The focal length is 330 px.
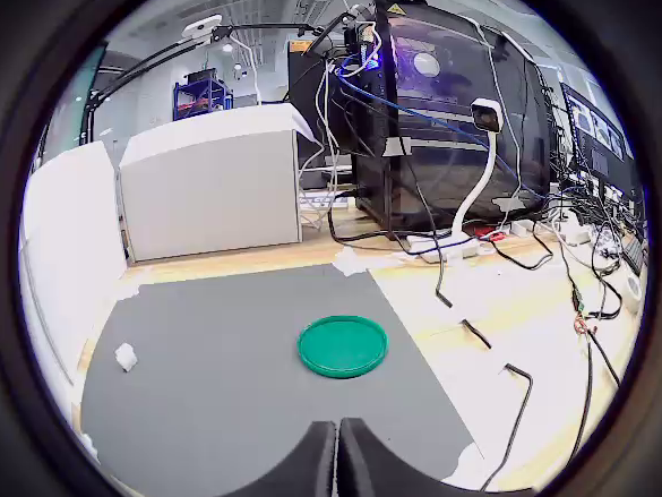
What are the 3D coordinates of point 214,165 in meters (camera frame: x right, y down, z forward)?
(-0.186, -0.133, 0.466)

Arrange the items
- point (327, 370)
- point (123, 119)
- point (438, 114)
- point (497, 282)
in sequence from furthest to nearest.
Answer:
point (123, 119) > point (438, 114) > point (497, 282) > point (327, 370)

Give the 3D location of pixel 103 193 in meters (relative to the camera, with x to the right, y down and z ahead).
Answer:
(-0.384, -0.096, 0.373)

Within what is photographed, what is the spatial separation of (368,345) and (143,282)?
14.69 inches

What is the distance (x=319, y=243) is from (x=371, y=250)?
0.299 feet

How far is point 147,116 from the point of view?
3640mm

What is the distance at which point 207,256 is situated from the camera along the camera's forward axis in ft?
1.690

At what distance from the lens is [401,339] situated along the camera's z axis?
0.302 m

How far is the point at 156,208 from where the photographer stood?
18.62 inches

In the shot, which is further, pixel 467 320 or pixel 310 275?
pixel 310 275

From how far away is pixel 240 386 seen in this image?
247mm

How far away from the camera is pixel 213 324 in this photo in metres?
0.336

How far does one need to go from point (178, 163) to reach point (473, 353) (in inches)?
19.48

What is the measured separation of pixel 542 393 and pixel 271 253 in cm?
46.0

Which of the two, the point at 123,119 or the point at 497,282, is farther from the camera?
the point at 123,119

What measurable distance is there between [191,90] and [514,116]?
467.8 cm

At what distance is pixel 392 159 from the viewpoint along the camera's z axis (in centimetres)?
48.2

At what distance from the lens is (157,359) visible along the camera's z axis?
269 millimetres

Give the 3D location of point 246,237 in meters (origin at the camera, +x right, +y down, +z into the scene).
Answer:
(-0.142, -0.019, 0.529)

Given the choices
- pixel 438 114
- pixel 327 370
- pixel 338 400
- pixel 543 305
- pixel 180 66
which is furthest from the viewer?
pixel 180 66

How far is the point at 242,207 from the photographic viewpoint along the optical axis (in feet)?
1.661

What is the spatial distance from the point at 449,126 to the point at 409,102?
3.38 inches
